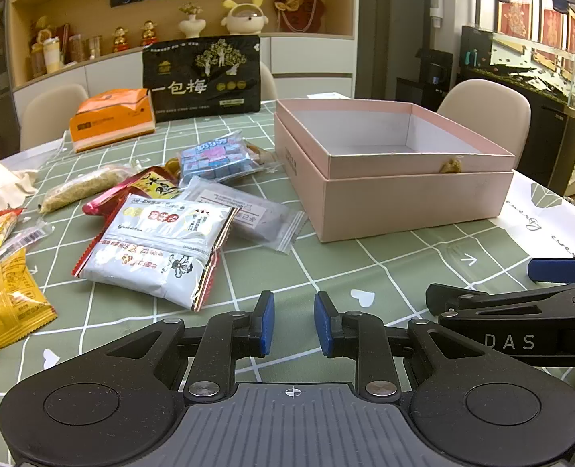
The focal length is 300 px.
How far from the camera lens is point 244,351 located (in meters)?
0.091

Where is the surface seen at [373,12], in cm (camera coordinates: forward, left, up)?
(232.1, -85.3, 221.3)

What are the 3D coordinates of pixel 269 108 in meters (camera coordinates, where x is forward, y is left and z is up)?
(0.574, 0.038, 0.254)

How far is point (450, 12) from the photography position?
5.071 feet

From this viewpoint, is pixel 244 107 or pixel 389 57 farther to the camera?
pixel 389 57

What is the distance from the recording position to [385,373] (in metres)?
0.066

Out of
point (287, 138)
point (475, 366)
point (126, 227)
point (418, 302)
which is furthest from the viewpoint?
point (287, 138)

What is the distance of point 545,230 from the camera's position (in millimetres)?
234

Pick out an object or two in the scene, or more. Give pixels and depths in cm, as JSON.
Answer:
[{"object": "green checked tablecloth", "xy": [372, 269], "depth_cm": 19.8}, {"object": "open pink box", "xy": [392, 169], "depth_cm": 19.9}]

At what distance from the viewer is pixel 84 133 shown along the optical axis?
0.405m

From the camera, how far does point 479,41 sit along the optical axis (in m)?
1.506

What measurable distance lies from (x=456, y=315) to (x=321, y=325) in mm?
56

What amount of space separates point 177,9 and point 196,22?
0.474 ft

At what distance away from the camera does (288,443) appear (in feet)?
0.152

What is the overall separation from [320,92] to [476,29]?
1.455 m

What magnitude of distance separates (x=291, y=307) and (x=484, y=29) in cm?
262.1

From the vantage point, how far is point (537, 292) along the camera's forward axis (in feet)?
0.318
